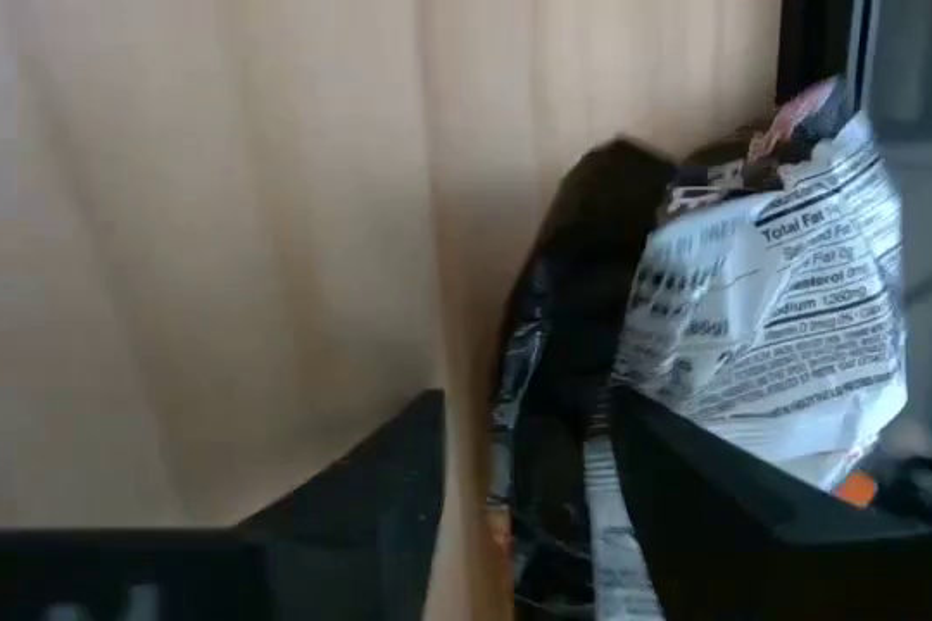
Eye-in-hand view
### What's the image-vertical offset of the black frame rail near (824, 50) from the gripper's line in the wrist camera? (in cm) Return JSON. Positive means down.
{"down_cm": -7.0}

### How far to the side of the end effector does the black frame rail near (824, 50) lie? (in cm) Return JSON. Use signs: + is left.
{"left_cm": -8.9}

